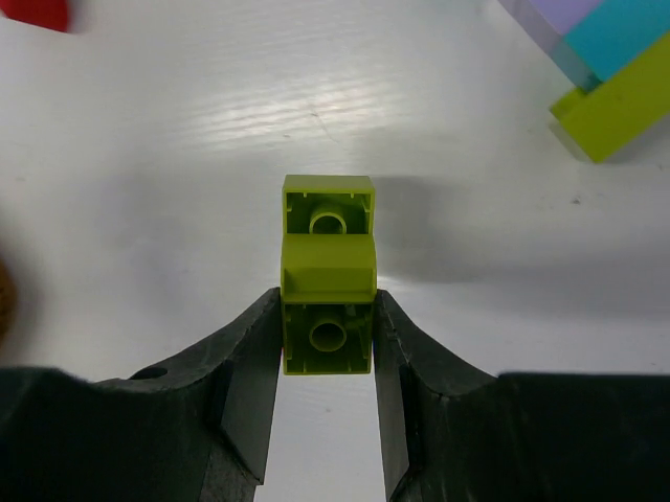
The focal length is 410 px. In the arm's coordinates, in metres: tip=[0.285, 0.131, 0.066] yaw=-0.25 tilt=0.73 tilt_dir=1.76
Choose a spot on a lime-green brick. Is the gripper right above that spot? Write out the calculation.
Lime-green brick: at (328, 272)
Going straight down, the gripper lands at: (328, 299)
Offset right in the picture ≈ 0.005 m
Offset up in the picture ≈ 0.014 m
Picture right, in the arm's axes = (cos(yaw), sin(yaw)) = (cos(-0.25), sin(-0.25)) = (0.969, -0.247)
Picture up, in the arm's axes = (-sin(yaw), cos(yaw)) = (0.247, 0.969)
Move = offset right * picture right + offset up * picture up = 0.005 * (0.969, -0.247) + 0.014 * (0.247, 0.969) = (0.008, 0.012) m
Goal = tip + move = (0.285, 0.131) + (0.008, 0.012) = (0.293, 0.143) m
Length of the move = sqrt(0.008^2 + 0.012^2) = 0.014 m
Lined up (within 0.02 m)? 0.014 < 0.02, so yes
